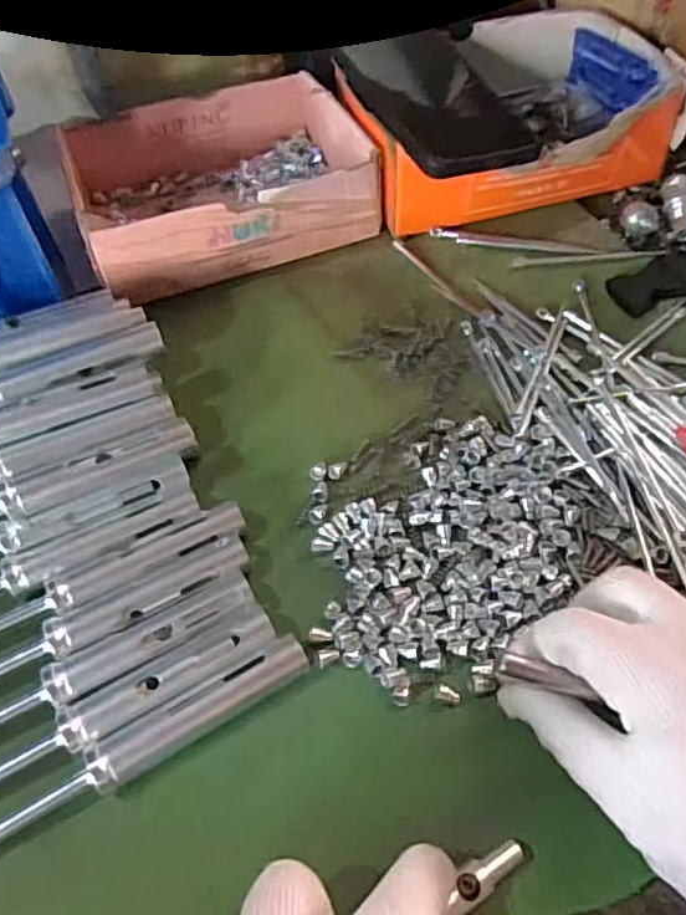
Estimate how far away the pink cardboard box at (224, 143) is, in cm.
44.7
